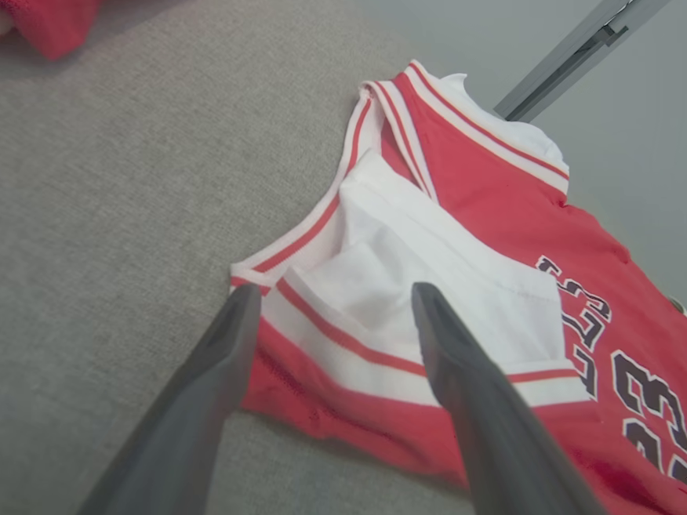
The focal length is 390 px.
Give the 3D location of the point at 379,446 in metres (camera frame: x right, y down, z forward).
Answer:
(0.011, 0.059, 0.123)

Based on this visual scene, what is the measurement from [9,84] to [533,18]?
26.50 inches

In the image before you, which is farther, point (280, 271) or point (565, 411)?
point (565, 411)

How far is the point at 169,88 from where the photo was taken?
154 mm

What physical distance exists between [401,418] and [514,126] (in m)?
0.25

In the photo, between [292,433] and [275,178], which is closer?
[292,433]

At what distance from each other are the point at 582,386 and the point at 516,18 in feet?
1.99

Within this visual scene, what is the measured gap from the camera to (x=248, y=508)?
106 mm

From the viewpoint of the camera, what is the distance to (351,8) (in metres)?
0.31

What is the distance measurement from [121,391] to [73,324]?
0.02m

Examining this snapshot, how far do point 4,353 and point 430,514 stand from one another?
0.445ft

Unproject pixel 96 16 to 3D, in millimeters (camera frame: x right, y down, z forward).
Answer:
(-102, -100, 151)

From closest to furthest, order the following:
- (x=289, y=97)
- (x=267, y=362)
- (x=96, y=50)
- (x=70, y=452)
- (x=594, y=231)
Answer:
1. (x=70, y=452)
2. (x=267, y=362)
3. (x=96, y=50)
4. (x=289, y=97)
5. (x=594, y=231)

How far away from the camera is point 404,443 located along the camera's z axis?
0.402 ft

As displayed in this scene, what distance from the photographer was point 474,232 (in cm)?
20.5

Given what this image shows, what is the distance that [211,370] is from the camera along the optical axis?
0.08 meters

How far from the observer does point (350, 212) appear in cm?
15.6

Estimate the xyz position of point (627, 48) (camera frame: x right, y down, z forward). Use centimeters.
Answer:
(43.4, -32.1, 56.5)

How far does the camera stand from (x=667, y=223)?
29.12 inches

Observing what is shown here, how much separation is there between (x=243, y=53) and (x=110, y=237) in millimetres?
124

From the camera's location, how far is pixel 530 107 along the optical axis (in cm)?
66.4

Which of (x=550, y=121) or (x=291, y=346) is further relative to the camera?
(x=550, y=121)

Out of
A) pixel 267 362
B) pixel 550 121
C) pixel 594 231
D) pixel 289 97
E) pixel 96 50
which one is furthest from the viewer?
pixel 550 121
